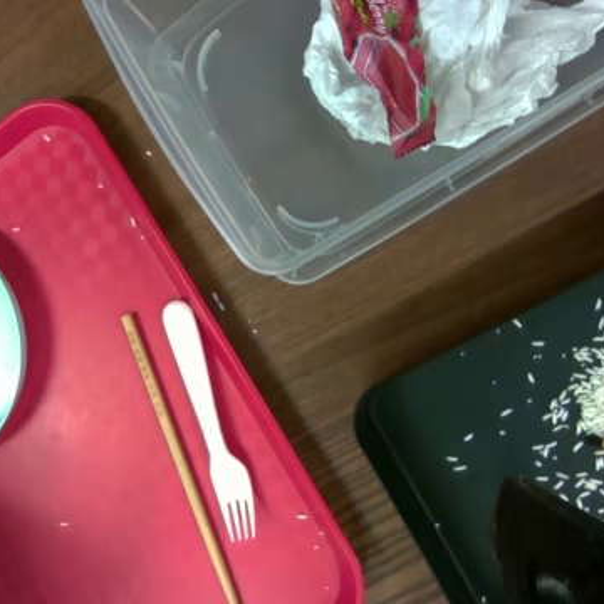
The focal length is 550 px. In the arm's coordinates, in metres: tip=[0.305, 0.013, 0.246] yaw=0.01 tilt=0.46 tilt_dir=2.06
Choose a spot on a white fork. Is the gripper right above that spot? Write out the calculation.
White fork: at (229, 475)
Where the gripper would land: (322, 346)
Gap right in the picture ~ -0.060 m
Gap up in the picture ~ -0.085 m
Picture right, in the arm's axes = (cos(yaw), sin(yaw)) = (cos(0.01), sin(0.01)) = (1.000, 0.010)
Picture up, in the arm's axes = (-sin(yaw), cos(yaw)) = (-0.010, 1.000)
Move = gap right * picture right + gap up * picture up = -0.060 * (1.000, 0.010) + (-0.085) * (-0.010, 1.000) = (-0.059, -0.086) m
Goal = tip + move = (0.305, 0.013) + (-0.059, -0.086) = (0.246, -0.073) m
Length of the move = sqrt((-0.059)**2 + (-0.086)**2) = 0.104 m
Lined up (within 0.02 m)? 0.104 >= 0.02, so no
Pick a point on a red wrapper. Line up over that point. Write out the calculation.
Red wrapper: at (381, 59)
Where the gripper would land: (322, 346)
Gap right in the picture ~ 0.034 m
Gap up in the picture ~ 0.162 m
Picture right, in the arm's axes = (cos(yaw), sin(yaw)) = (cos(0.01), sin(0.01)) = (1.000, 0.010)
Picture up, in the arm's axes = (-sin(yaw), cos(yaw)) = (-0.010, 1.000)
Move = gap right * picture right + gap up * picture up = 0.034 * (1.000, 0.010) + 0.162 * (-0.010, 1.000) = (0.032, 0.162) m
Goal = tip + move = (0.305, 0.013) + (0.032, 0.162) = (0.337, 0.175) m
Length of the move = sqrt(0.032**2 + 0.162**2) = 0.165 m
Lined up already (within 0.02 m)? 0.165 >= 0.02, so no
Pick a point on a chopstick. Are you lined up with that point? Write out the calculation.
Chopstick: at (128, 317)
Where the gripper would land: (322, 346)
Gap right in the picture ~ -0.131 m
Gap up in the picture ~ 0.016 m
Picture right, in the arm's axes = (cos(yaw), sin(yaw)) = (cos(0.01), sin(0.01)) = (1.000, 0.010)
Picture up, in the arm's axes = (-sin(yaw), cos(yaw)) = (-0.010, 1.000)
Move = gap right * picture right + gap up * picture up = -0.131 * (1.000, 0.010) + 0.016 * (-0.010, 1.000) = (-0.131, 0.015) m
Goal = tip + move = (0.305, 0.013) + (-0.131, 0.015) = (0.174, 0.028) m
Length of the move = sqrt((-0.131)**2 + 0.015**2) = 0.132 m
Lined up (within 0.02 m)? 0.132 >= 0.02, so no
